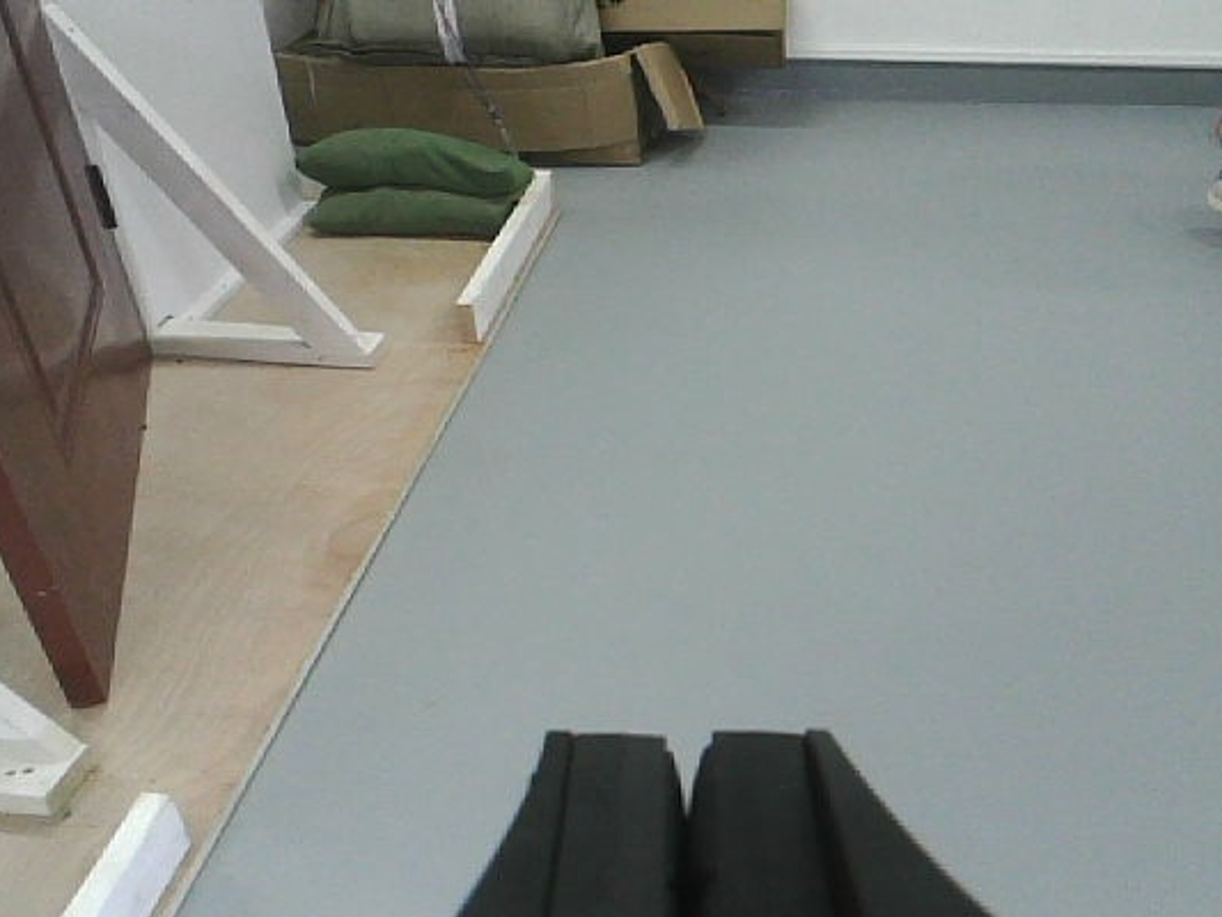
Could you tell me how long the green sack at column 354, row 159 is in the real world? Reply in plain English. That's around 0.47 meters.
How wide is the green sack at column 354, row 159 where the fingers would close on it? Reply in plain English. About 0.11 meters.
